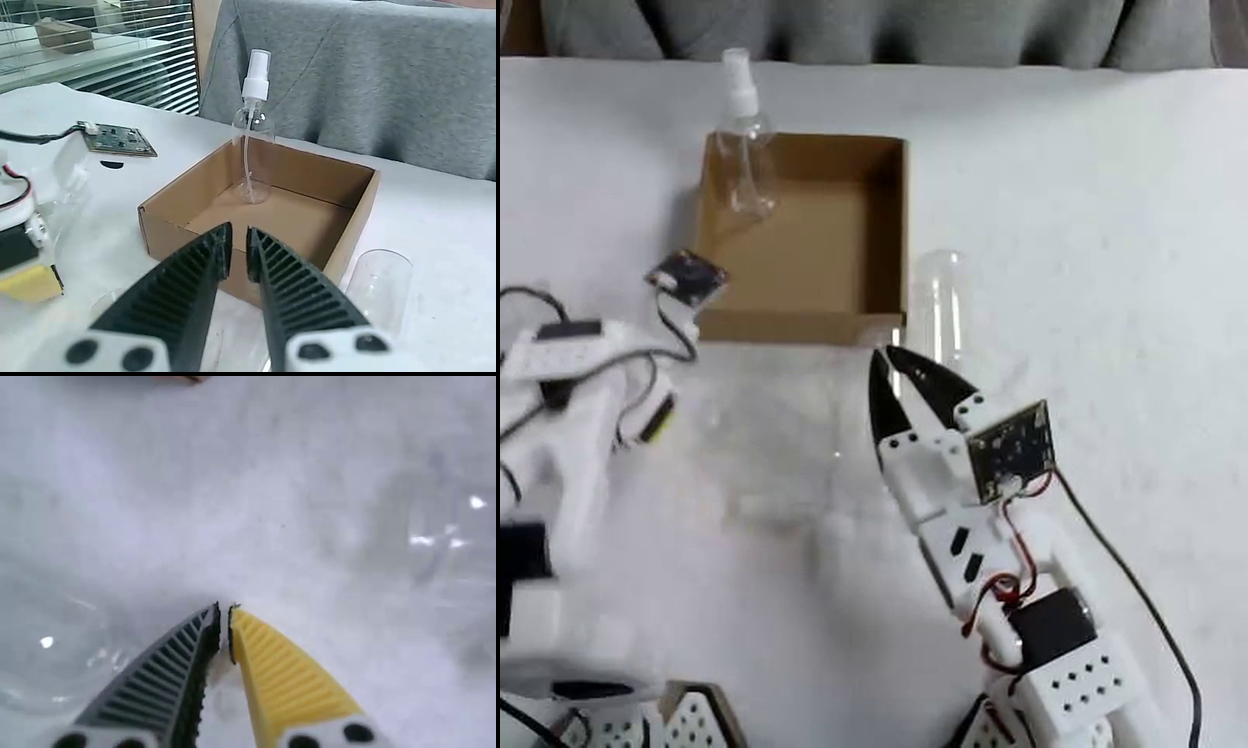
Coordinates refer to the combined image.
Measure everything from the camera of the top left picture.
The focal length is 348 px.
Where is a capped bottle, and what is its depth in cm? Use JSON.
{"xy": [252, 147], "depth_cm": 34.7}
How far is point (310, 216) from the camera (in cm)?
35.8
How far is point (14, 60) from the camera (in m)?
0.790
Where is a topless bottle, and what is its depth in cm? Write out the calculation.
Location: (381, 286)
Opposite edges: (348, 283), (407, 297)
Size in pixels = √((407 - 348)² + (297 - 283)²) = 61 px
Actual size ≈ 4.6 cm
Depth = focal length × actual size / size in pixels = 348 × 4.6 / 61 = 26.2 cm
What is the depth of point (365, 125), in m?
0.453
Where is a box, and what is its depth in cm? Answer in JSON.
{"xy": [310, 224], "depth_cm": 34.8}
